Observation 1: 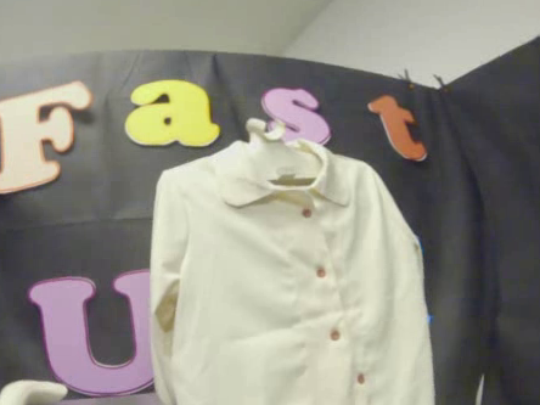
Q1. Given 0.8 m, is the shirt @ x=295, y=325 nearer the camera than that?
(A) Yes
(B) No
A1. A

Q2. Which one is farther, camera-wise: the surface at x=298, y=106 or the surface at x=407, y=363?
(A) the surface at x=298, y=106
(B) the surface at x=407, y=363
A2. A

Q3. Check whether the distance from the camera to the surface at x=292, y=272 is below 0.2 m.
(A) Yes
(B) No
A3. B

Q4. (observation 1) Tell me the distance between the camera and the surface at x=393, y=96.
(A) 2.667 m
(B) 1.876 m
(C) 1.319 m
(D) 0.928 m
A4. C

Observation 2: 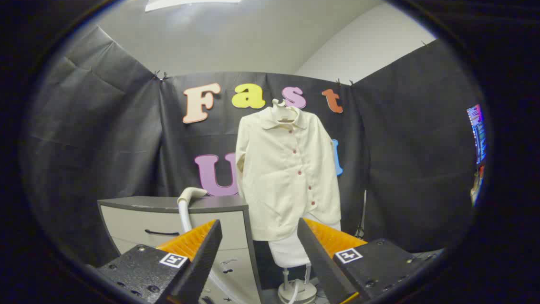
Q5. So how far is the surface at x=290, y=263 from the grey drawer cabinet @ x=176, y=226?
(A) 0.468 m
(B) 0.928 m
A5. A

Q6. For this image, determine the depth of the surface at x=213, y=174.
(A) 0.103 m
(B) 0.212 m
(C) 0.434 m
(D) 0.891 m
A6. D

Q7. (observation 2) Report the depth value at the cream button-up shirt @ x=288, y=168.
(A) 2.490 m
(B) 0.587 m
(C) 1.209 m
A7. B

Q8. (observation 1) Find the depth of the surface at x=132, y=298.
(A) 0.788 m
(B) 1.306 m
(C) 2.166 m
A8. A

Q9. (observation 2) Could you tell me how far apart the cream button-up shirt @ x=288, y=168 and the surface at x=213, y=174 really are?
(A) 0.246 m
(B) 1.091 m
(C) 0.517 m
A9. C

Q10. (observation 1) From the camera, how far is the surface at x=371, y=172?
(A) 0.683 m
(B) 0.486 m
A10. A

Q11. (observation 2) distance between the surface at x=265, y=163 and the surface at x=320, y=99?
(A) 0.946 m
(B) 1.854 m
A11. A

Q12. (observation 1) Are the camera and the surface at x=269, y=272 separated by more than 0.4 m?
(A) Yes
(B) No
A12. A

